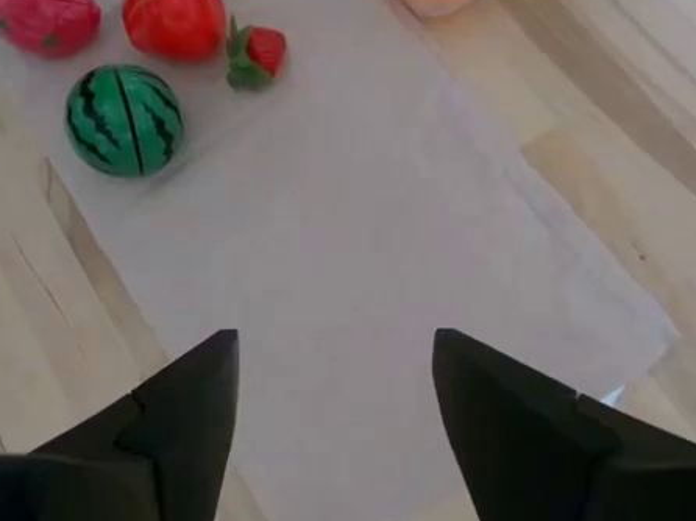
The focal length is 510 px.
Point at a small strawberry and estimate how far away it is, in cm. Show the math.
Pixel: (256, 42)
Edges: (249, 87), (260, 27)
Span in the image = sqrt((260 - 249)^2 + (87 - 27)^2) = 61 px
Physical span ≈ 3.4 cm
Depth = focal length * physical span / span in the image = 510 * 3.4 / 61 = 28.4 cm
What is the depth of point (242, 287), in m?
0.293
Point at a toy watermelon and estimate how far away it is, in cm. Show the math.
Pixel: (124, 116)
Edges: (66, 120), (181, 120)
Span in the image = 181 - 66 = 115 px
Physical span ≈ 5.9 cm
Depth = focal length * physical span / span in the image = 510 * 5.9 / 115 = 26.2 cm
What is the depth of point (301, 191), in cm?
29.7
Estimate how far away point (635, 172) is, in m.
0.275
